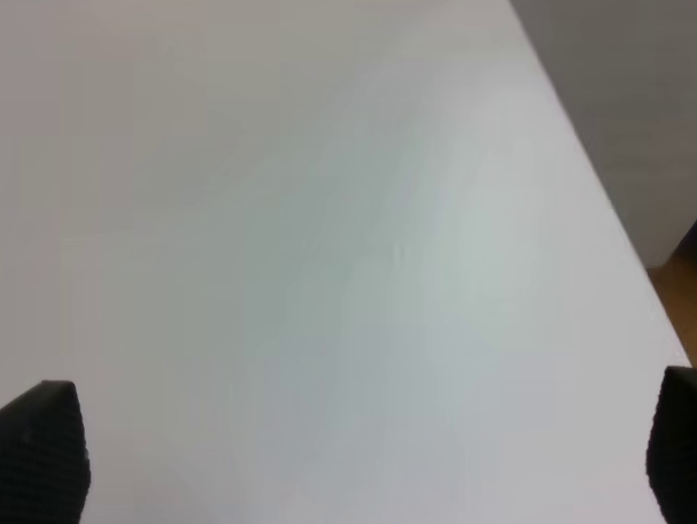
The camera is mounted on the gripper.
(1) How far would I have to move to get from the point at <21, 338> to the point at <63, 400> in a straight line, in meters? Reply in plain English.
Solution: Going straight from the point at <21, 338> to the point at <63, 400> covers 0.249 m.
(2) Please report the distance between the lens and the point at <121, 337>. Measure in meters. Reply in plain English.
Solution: The camera sees the point at <121, 337> at a depth of 0.332 m.
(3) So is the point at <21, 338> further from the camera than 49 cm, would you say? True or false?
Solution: false
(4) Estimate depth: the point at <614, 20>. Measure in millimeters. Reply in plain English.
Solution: The point at <614, 20> is at a depth of 655 mm.
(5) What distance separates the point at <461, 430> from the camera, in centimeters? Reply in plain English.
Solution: In camera coordinates, the point at <461, 430> has a depth of 30.4 cm.
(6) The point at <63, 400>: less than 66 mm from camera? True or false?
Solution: false
